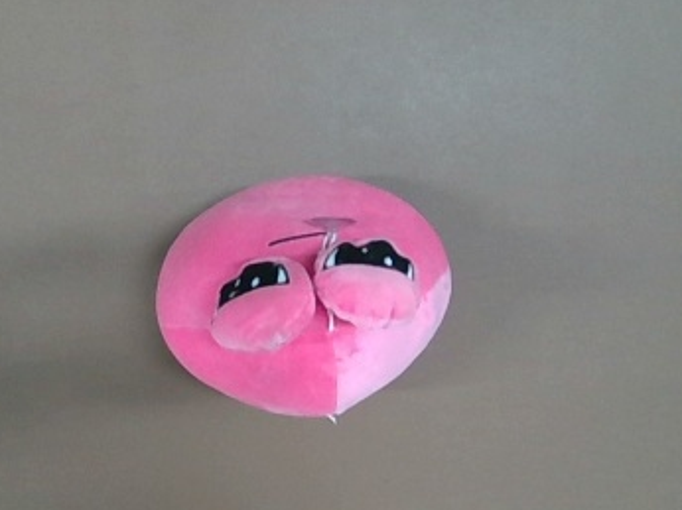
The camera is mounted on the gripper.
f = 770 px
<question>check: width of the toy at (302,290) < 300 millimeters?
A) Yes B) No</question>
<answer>A</answer>
